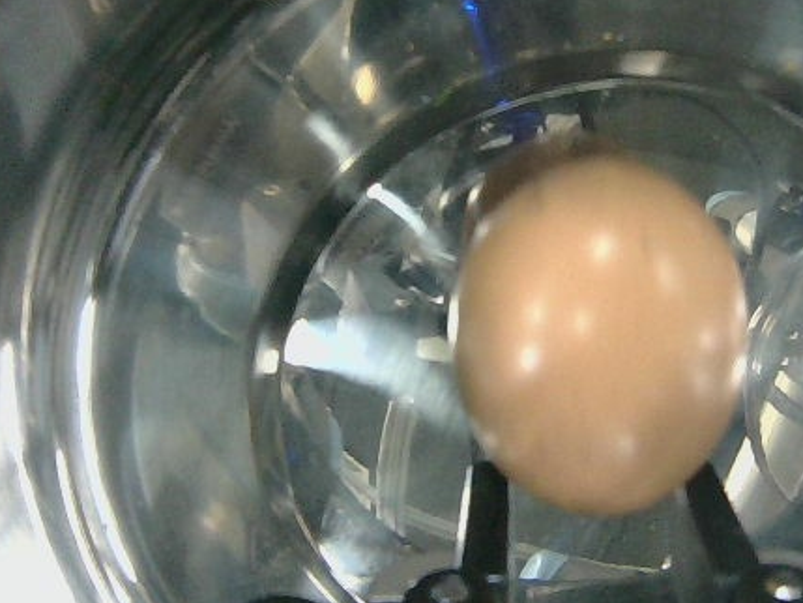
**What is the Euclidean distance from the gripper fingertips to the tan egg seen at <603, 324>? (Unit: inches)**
1.5 inches.

